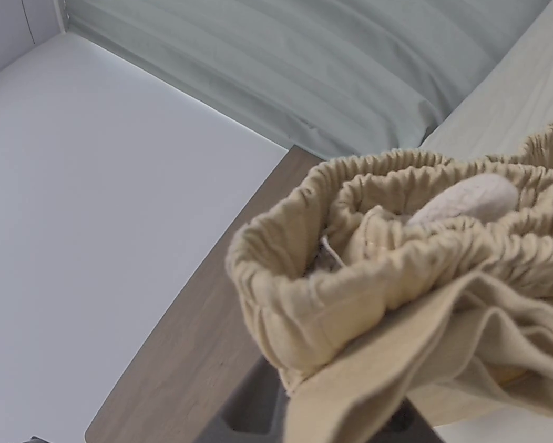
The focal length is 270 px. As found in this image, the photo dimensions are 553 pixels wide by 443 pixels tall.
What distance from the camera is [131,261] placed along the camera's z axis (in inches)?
40.04

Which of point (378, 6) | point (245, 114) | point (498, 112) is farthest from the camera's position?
point (245, 114)

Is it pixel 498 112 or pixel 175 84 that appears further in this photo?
pixel 175 84

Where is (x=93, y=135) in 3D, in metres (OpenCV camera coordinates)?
(-0.943, -0.405, 1.227)

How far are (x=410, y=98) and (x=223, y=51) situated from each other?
858 millimetres

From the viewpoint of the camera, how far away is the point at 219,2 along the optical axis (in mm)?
922

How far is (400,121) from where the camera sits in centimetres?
95.4

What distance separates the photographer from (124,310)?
0.934 meters

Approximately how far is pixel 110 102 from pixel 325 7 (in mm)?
1245

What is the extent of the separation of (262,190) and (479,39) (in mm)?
1008

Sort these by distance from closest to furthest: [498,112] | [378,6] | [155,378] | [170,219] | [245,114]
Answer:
[498,112], [378,6], [155,378], [170,219], [245,114]

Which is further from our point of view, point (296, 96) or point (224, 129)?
point (224, 129)

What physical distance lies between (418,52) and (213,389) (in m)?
1.306

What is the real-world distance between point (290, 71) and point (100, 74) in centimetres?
126.0

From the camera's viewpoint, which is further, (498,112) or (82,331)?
(82,331)

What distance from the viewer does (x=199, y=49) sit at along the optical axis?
1.148 m

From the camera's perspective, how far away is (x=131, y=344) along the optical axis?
2.911 ft

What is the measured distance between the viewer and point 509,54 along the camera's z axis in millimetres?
513

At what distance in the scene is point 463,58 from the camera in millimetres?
649

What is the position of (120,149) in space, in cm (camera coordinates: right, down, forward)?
(-76.6, -32.6, 122.1)

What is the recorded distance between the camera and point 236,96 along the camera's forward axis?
49.83 inches

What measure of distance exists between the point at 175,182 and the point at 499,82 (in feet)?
4.143

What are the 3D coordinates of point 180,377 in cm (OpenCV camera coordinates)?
(-32.4, 51.2, 83.5)
